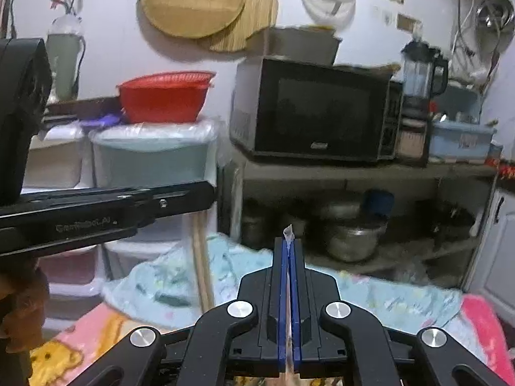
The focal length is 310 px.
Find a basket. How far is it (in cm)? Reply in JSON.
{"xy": [173, 96], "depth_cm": 73.6}
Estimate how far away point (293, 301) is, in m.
0.09
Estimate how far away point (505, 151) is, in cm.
136.9
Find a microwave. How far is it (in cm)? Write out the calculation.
Position in the image: (290, 110)
Endpoints: (309, 159), (321, 65)
Apparent span = √((321 − 309)² + (159 − 65)²) = 95 px
Actual span ≈ 25.8 cm
Distance = focal length × actual span / apparent span = 310 × 25.8 / 95 = 84.2 cm
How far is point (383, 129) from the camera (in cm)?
90.1
